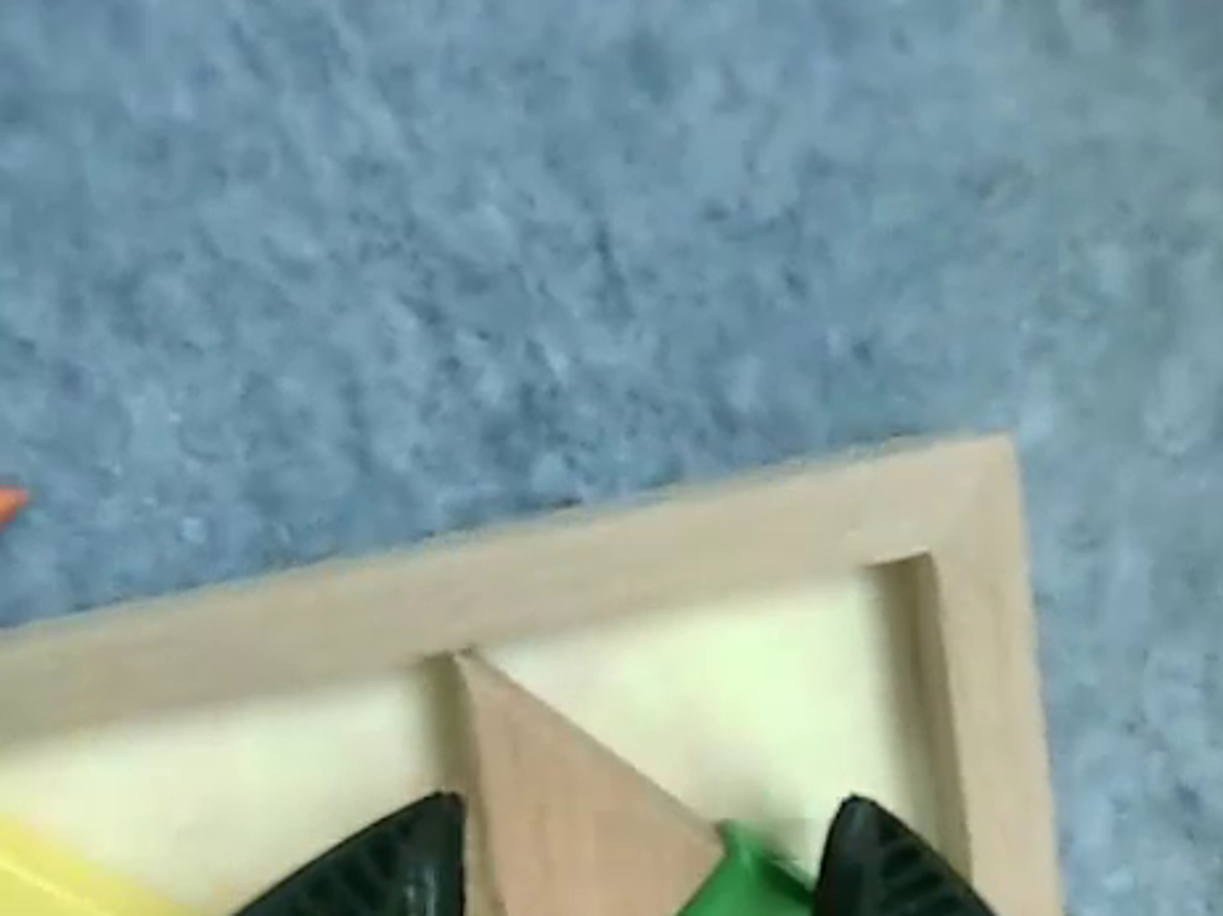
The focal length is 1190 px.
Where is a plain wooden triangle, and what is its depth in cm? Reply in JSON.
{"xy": [594, 851], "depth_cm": 12.4}
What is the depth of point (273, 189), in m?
0.113
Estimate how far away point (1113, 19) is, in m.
0.116
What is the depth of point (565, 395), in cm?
11.9
